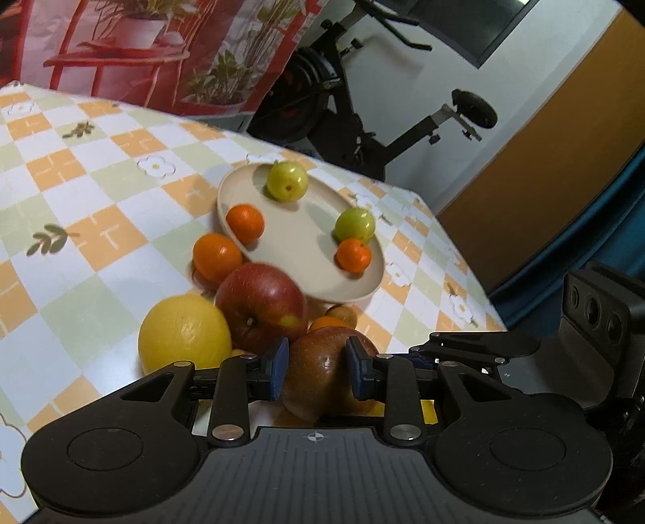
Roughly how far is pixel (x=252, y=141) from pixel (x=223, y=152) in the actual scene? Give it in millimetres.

80 millimetres

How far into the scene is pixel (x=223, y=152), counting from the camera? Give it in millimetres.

361 millimetres

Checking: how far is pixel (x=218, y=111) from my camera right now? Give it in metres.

1.013 metres

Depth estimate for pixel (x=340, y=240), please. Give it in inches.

13.8 inches

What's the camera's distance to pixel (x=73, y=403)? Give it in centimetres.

12.1 centimetres

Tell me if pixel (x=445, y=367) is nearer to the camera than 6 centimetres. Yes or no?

no

